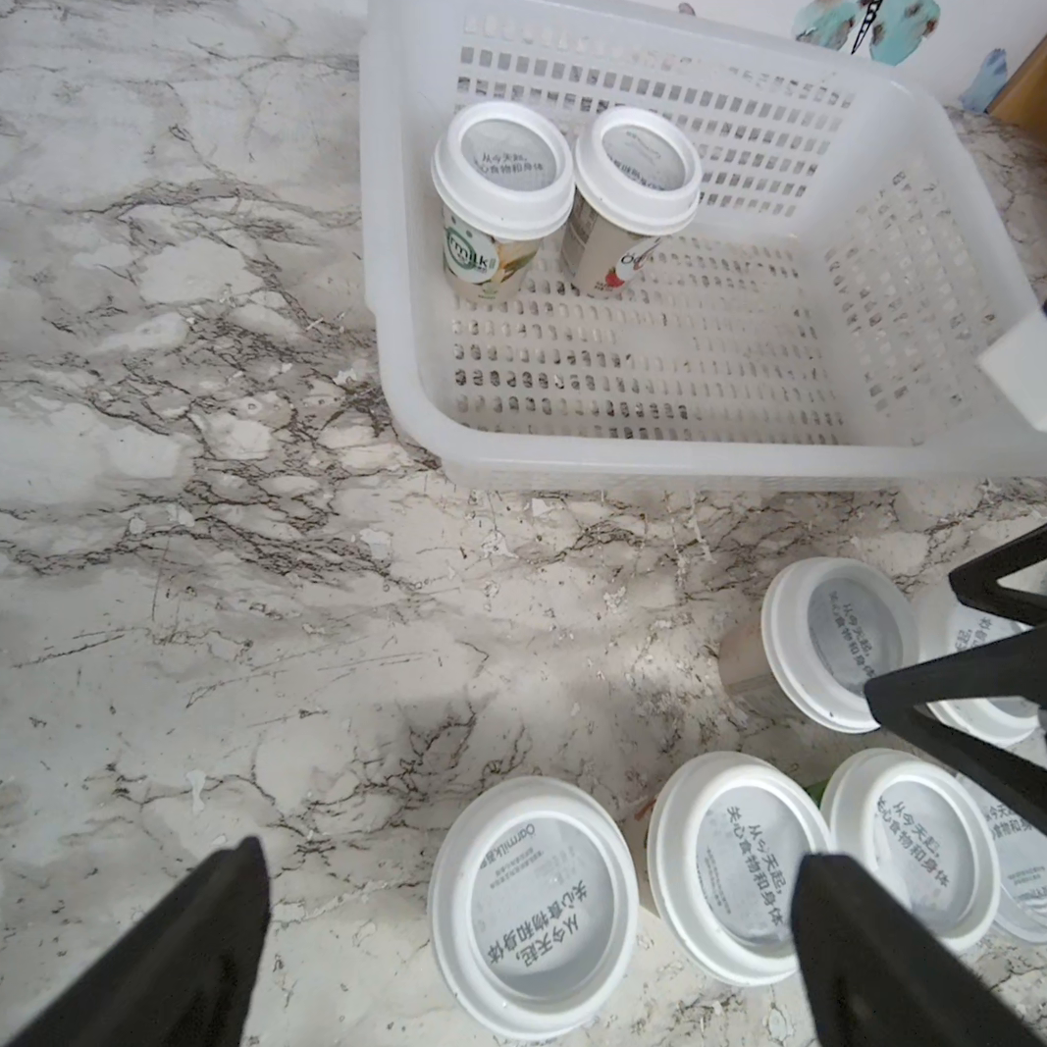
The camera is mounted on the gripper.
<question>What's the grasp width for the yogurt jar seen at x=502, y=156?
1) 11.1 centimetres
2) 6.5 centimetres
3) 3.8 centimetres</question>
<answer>2</answer>
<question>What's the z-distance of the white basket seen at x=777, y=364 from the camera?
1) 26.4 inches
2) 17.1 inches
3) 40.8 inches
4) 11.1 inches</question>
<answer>2</answer>
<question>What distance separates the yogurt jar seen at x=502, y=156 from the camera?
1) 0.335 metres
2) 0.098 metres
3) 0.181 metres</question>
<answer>1</answer>
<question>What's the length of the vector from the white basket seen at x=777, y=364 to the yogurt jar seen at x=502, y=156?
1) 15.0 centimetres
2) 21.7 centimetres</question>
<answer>2</answer>
